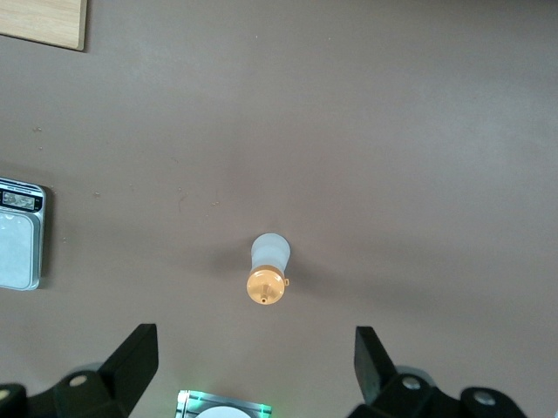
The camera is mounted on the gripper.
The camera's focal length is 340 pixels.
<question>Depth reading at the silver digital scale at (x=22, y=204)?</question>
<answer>I'd estimate 594 mm.</answer>
